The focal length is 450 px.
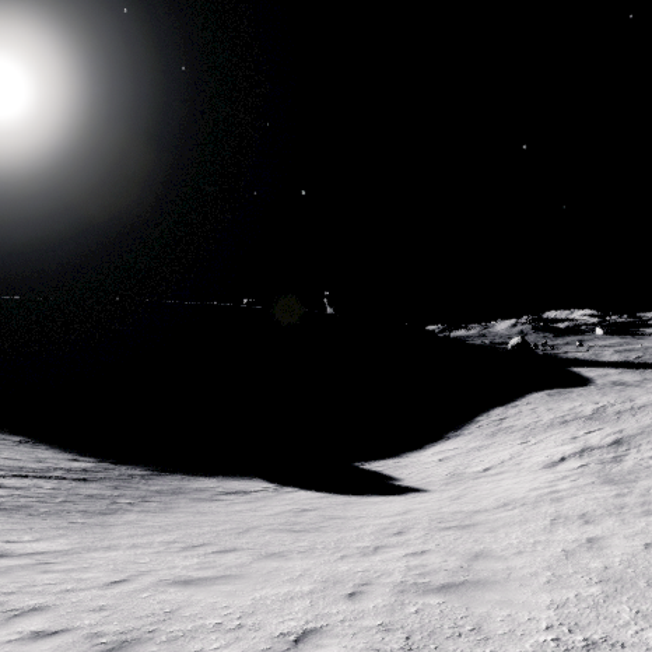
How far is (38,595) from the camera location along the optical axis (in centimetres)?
697

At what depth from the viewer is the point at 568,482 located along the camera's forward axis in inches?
540

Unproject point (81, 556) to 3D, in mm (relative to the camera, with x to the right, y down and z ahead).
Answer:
(-5041, 4884, 9379)

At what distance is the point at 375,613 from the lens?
5471 millimetres

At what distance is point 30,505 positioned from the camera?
48.5 feet

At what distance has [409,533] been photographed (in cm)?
989

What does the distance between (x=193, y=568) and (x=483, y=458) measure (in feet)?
56.8

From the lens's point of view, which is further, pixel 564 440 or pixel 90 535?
pixel 564 440

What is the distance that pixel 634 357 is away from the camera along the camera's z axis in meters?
58.1

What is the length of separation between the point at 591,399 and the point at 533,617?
34002mm

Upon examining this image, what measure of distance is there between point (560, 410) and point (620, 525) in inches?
1001

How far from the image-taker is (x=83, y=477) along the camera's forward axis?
19943 millimetres

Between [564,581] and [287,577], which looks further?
[287,577]

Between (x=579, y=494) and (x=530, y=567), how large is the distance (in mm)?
6160

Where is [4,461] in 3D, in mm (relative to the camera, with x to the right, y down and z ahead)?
(-14767, 6503, 21687)

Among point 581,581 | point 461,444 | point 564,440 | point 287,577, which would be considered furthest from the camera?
point 461,444

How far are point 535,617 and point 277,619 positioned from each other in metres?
3.26

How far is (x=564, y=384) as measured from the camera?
1900 inches

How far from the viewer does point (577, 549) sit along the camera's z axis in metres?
7.20

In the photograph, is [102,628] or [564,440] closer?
[102,628]

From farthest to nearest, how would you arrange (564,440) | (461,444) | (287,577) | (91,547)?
(461,444) > (564,440) > (91,547) > (287,577)

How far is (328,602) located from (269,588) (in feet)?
4.16

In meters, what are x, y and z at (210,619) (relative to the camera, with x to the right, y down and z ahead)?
(-1.52, 3.95, 5.76)
